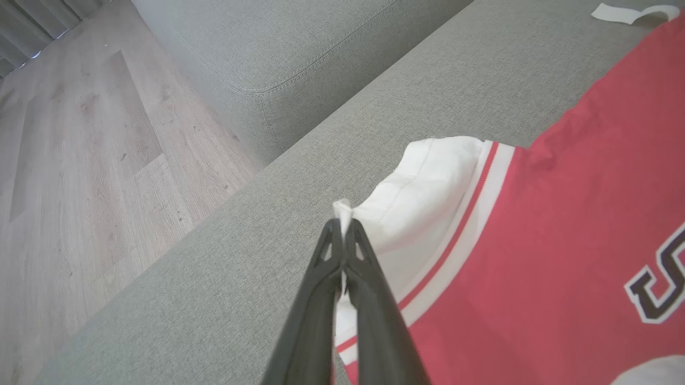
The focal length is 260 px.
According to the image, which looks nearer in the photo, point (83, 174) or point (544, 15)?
point (544, 15)

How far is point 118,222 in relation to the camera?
812 millimetres

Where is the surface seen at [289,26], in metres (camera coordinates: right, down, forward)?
(-0.080, -0.273, 0.394)

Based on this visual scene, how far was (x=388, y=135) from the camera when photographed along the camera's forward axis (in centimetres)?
22.3

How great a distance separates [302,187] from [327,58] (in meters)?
0.26

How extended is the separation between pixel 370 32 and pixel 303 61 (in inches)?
4.54

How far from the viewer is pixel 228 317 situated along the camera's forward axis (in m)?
0.19

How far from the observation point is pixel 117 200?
862mm

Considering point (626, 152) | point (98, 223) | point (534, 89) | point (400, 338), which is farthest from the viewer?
point (98, 223)

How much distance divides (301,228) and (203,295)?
0.09 meters

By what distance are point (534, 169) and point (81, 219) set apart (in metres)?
1.25

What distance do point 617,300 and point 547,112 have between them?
0.13 metres

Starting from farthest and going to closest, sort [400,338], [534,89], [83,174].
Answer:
1. [83,174]
2. [534,89]
3. [400,338]

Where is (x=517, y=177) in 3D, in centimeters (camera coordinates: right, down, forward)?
(10.6, -1.6, 15.6)

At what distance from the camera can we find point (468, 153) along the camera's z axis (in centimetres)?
15.8

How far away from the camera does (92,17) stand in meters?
2.12

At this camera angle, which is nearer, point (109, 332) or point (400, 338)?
point (400, 338)

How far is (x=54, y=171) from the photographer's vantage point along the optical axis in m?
1.06

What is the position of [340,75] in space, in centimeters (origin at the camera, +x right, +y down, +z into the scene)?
(-0.3, -19.8, 39.8)

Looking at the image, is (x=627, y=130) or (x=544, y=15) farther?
(x=544, y=15)

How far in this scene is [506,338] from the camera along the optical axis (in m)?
0.13

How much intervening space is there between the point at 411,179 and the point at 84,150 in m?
1.49

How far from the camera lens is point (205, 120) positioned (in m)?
0.94
